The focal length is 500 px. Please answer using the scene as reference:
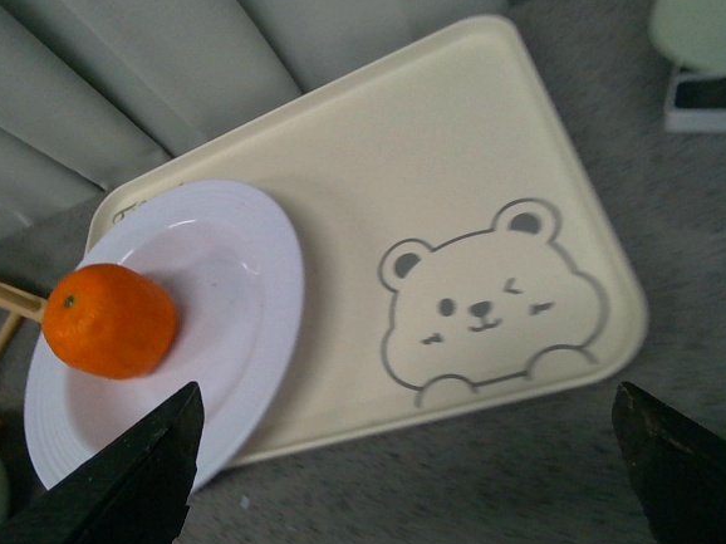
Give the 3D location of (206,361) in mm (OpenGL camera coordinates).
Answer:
(-103, -59, -326)

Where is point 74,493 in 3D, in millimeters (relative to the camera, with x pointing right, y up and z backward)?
(-40, -31, -68)

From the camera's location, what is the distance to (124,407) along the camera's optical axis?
33.7 centimetres

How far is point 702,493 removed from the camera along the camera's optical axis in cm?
7.8

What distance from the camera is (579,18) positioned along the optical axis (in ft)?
1.075

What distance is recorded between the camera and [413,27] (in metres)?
0.368

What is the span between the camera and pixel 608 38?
1.020 ft

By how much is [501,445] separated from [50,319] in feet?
0.878

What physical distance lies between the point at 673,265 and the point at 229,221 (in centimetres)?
26.5

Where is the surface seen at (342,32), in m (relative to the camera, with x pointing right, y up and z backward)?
(-0.015, 0.175, -0.367)

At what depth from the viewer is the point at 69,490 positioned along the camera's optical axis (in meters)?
0.068

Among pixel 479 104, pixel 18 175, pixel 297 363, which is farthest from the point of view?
pixel 18 175

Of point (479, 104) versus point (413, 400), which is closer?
point (413, 400)

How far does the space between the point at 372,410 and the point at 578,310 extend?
11.5 centimetres

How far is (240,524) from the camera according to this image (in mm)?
269

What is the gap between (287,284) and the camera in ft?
0.970

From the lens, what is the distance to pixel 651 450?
0.088 metres

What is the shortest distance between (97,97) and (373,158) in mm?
227

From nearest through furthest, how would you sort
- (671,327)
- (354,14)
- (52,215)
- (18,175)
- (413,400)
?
(671,327)
(413,400)
(354,14)
(18,175)
(52,215)

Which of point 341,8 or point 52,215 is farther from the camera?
point 52,215

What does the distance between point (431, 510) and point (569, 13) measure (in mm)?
318

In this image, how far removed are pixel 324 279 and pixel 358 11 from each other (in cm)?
19.3

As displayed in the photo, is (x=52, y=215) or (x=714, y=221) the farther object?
(x=52, y=215)
